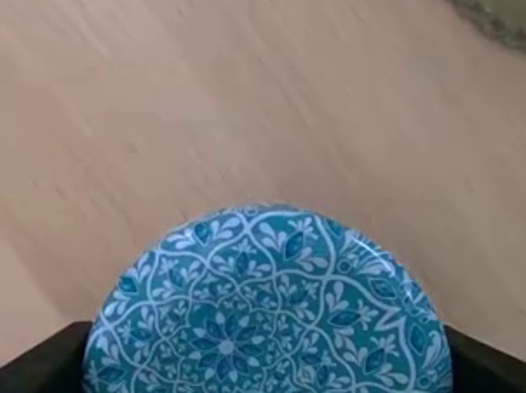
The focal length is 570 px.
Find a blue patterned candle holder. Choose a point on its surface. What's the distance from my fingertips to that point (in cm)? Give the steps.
Where the fingertips would meet: at (265, 351), depth ≈ 10.9 cm
Blue patterned candle holder: at (267, 364), depth ≈ 8.7 cm
Forward = object depth - fingertip depth = 8.7 - 10.9 = -2.2 cm
Right of the fingertips ≈ -0.2 cm
Down from the fingertips ≈ -0.2 cm
Straight-line distance = sqrt(forward^2 + right^2 + down^2) = sqrt((-2.2)^2 + (-0.2)^2 + (-0.2)^2) = 2.2 cm
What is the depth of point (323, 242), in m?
0.086
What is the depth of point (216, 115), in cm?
12.9
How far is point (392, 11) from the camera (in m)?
0.124
